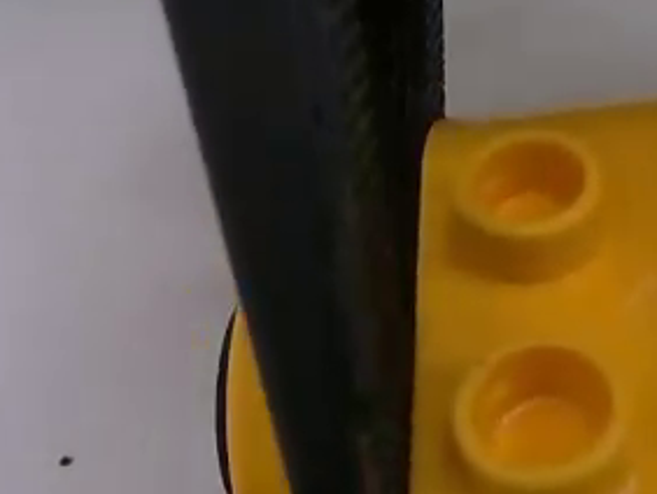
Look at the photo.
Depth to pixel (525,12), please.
17.0 cm
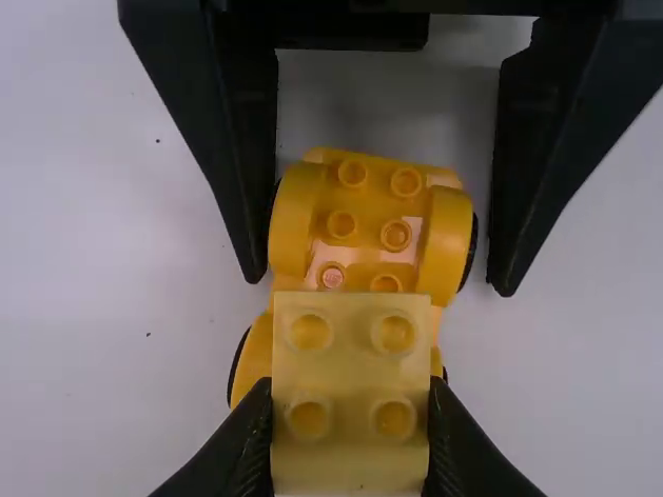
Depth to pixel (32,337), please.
14.9 cm
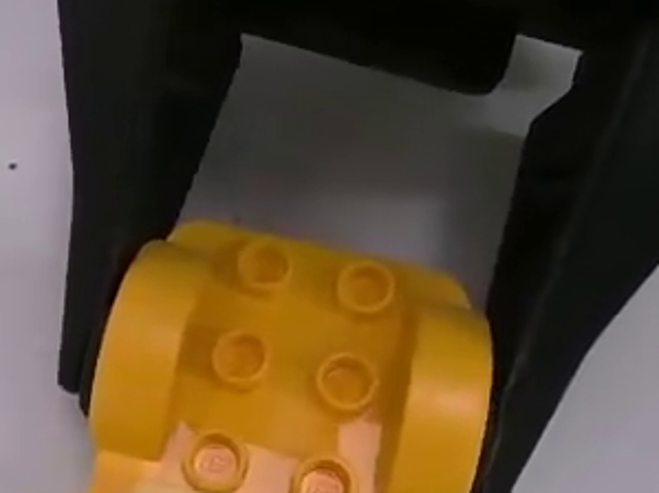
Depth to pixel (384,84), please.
18.0 cm
